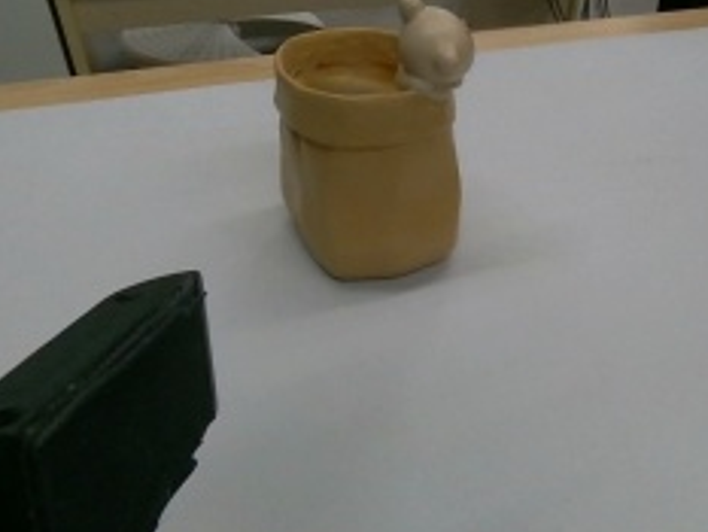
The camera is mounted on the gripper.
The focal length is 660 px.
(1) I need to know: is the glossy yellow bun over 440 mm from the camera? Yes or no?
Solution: Glossy yellow bun not found
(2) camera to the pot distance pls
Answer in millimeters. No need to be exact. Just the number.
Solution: 240
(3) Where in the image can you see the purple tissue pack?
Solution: No purple tissue pack in view
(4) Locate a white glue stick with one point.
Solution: Not found
